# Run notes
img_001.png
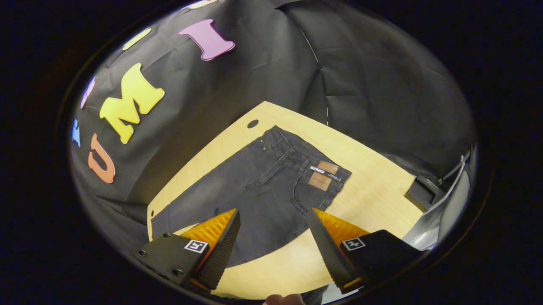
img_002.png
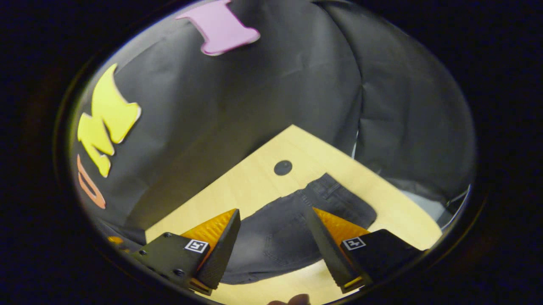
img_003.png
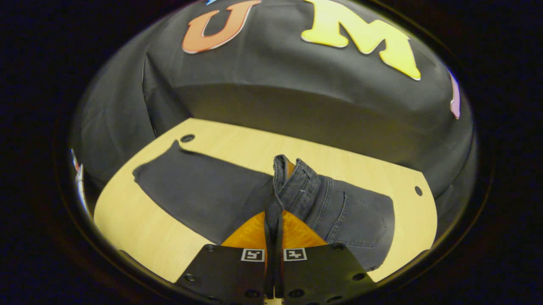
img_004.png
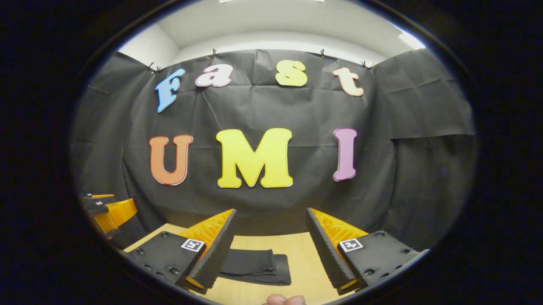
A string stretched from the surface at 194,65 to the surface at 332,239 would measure 39.8 inches.
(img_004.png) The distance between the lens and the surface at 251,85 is 24.8 inches.
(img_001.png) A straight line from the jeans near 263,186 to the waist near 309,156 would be 5.2 inches long.
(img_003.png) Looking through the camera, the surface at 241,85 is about 12.3 inches away.
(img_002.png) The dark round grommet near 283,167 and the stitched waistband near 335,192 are 6.6 inches apart.
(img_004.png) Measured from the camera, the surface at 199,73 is 21.9 inches away.
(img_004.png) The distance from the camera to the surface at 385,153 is 25.7 inches.
